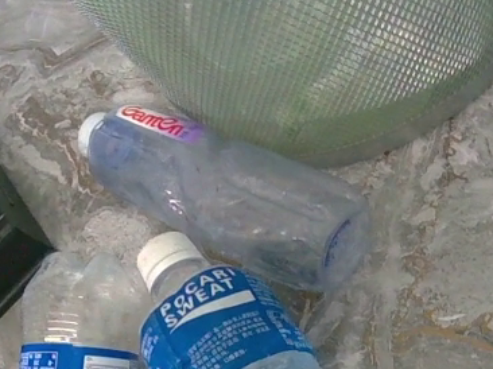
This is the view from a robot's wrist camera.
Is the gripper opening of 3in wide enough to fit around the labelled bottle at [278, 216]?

yes

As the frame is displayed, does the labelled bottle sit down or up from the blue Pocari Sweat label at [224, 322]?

up

